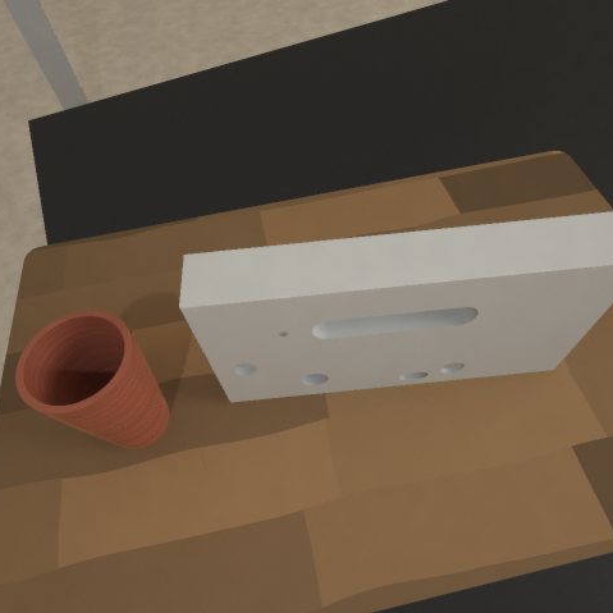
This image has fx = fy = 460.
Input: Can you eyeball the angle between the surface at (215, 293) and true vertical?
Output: Approx. 90°.
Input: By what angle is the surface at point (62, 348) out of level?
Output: Approx. 85°.
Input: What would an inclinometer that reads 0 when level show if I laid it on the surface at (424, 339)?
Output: Approx. 90°.
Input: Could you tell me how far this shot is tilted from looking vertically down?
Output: Approx. 34°.
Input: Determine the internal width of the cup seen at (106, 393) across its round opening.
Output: Approx. 2 in.
